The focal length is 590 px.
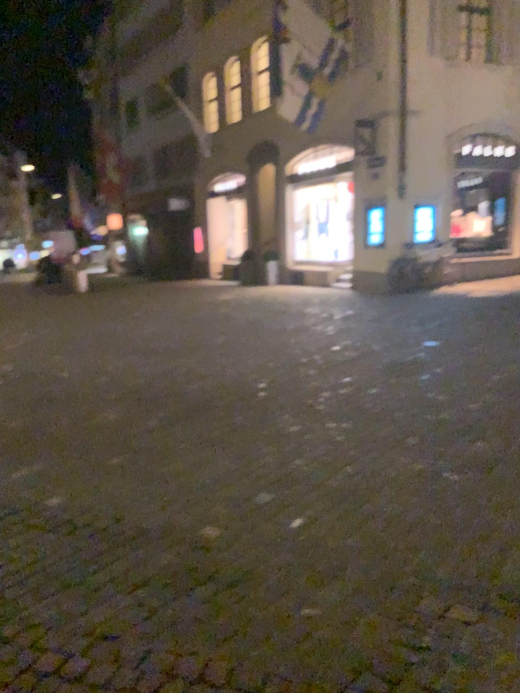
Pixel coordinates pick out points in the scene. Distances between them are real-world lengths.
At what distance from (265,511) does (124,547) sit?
764 mm

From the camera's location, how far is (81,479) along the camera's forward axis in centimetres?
372

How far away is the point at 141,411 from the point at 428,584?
305 cm

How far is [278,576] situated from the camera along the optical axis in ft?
8.51

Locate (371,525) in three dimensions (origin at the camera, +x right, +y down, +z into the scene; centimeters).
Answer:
(58, 96, 300)

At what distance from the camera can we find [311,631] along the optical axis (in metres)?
2.24

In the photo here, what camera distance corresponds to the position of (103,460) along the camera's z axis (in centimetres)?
400

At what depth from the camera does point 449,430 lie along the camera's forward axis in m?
4.28

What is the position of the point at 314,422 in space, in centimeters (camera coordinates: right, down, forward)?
(43, 65, 454)

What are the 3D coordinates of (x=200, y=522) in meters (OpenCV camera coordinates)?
(-0.31, 0.97, 3.11)

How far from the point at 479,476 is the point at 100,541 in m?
2.21

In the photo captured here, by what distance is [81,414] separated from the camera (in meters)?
4.98

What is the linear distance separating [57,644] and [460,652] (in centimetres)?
150

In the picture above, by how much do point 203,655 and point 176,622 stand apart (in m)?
0.23

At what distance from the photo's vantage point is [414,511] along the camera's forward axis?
10.3 feet

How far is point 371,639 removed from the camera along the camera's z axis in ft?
7.18

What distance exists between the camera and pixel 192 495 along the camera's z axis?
11.2ft
